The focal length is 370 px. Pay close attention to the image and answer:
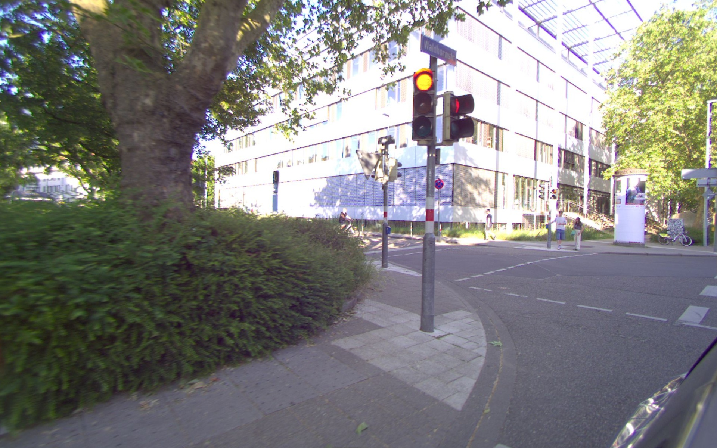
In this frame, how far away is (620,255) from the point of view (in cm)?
1437

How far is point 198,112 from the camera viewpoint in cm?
365

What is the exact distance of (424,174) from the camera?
29.7 metres

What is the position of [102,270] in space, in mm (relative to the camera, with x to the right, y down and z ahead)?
(-1899, 368, 2796)

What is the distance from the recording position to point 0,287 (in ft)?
7.73

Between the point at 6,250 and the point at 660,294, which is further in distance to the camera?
the point at 660,294

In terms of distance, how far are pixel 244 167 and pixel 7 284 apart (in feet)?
184

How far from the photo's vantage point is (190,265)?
321cm

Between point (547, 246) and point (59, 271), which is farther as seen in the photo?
point (547, 246)

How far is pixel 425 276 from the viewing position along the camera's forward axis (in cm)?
874

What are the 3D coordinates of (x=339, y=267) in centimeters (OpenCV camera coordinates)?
(-21, 66, 531)

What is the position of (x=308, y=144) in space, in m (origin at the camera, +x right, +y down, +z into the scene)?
(-5.22, -8.31, 42.70)

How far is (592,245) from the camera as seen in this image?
62.3 ft

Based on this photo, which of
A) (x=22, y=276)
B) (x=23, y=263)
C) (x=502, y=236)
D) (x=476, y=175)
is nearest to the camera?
(x=22, y=276)

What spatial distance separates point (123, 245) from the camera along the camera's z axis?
9.59ft

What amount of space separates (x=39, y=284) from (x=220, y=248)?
4.26 feet

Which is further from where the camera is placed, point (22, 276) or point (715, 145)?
point (715, 145)

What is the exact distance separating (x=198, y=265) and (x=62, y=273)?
3.01 feet

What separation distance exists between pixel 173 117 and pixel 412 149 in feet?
92.1

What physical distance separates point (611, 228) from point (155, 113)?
3447cm

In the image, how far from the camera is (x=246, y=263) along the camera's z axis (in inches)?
136

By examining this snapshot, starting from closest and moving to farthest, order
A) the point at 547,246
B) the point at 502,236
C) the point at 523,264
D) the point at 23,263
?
the point at 23,263 < the point at 523,264 < the point at 547,246 < the point at 502,236

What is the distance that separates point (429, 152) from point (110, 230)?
27884 millimetres
